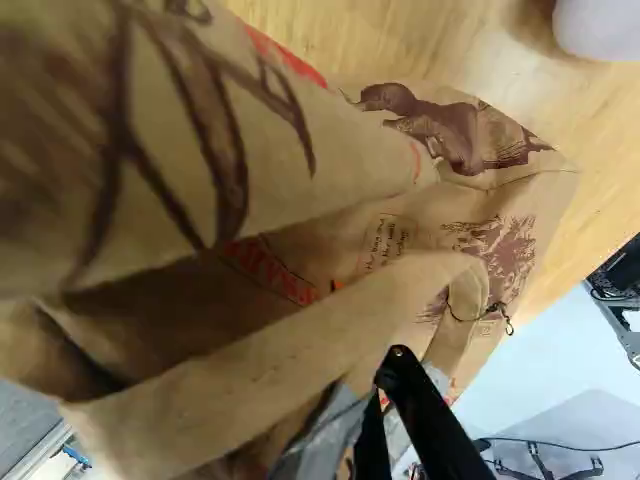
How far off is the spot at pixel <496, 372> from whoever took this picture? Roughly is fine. ~130 centimetres
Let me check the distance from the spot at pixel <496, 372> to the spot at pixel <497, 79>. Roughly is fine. ~158 centimetres
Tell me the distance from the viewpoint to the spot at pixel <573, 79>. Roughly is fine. ~18 centimetres
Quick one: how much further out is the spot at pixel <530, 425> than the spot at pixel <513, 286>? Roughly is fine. ~124 centimetres
